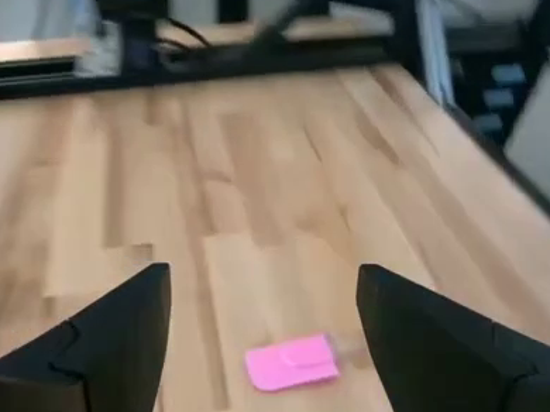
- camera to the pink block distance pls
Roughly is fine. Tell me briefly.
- Maybe 12 inches.
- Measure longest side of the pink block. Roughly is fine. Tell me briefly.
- It's 2 inches long.
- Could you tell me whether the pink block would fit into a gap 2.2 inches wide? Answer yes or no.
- yes
